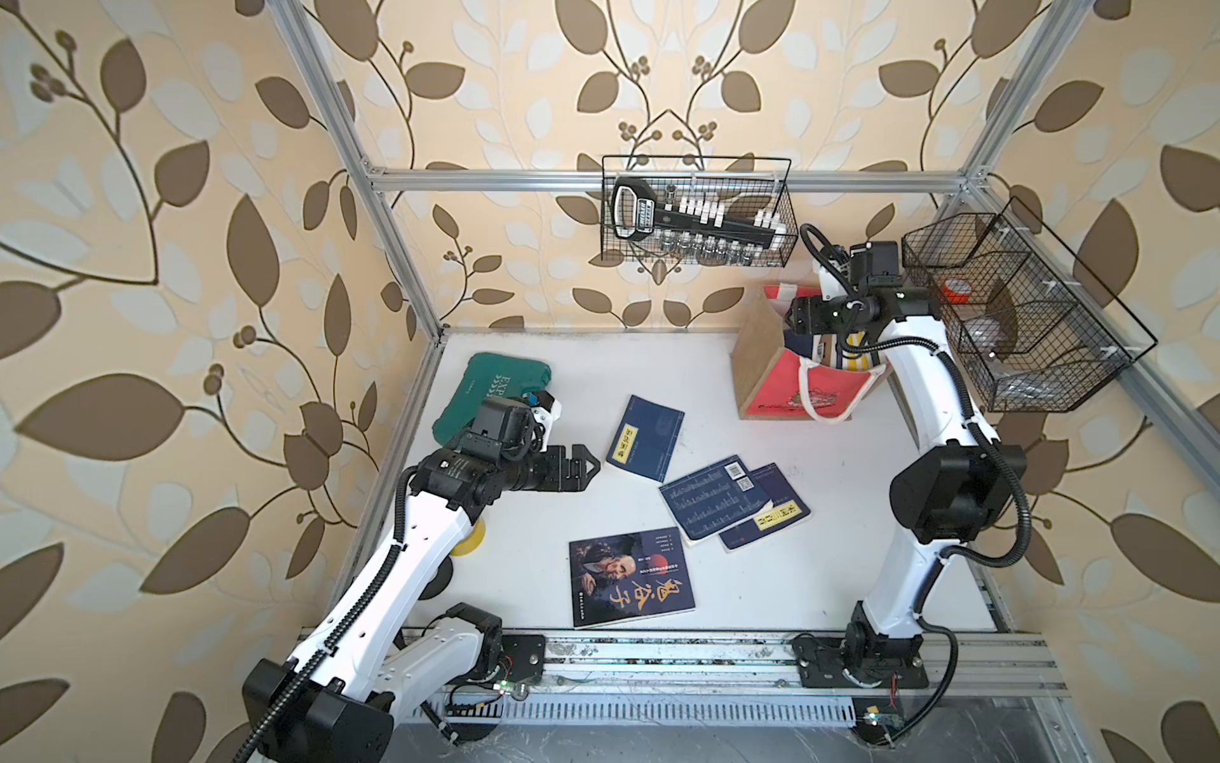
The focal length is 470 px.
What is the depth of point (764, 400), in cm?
98.0
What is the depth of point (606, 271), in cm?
111.7
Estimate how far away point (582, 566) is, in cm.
83.8
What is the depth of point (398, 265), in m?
1.070
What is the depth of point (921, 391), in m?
0.548
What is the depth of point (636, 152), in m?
0.900
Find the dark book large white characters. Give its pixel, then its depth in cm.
(613, 578), 82.2 cm
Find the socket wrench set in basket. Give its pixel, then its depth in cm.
(642, 210), 86.2 cm
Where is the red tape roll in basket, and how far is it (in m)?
(957, 290), 0.816 m
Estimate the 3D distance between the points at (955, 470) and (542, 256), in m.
0.888
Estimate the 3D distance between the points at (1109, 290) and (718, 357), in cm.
67.6
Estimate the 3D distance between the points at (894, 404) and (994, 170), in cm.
50.0
